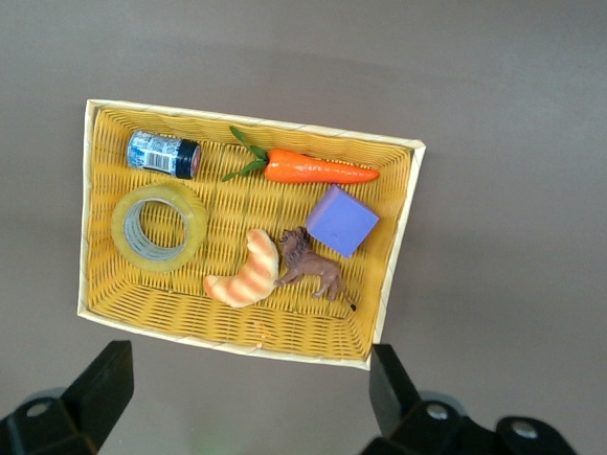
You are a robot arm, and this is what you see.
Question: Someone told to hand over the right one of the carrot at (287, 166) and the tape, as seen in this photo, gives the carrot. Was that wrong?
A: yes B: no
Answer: B

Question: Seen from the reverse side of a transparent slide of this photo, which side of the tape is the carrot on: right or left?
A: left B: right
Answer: A

